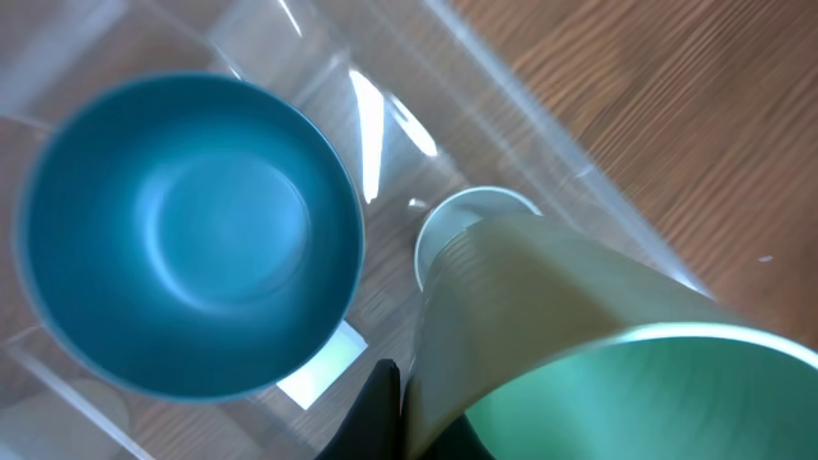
the bowl at (192, 237) width (real): 17.1 centimetres
camera depth of the bowl at (192, 237): 26.7 centimetres
